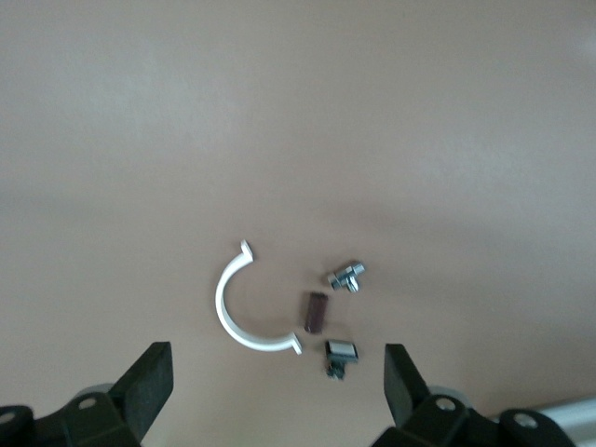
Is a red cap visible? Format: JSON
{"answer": false}
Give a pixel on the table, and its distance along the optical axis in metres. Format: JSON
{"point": [276, 390], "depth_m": 0.617}
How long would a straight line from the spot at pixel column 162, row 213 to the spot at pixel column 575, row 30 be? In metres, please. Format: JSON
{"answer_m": 0.669}
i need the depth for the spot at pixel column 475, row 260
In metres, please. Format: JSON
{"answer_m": 0.591}
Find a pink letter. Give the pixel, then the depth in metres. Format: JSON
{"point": null, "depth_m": null}
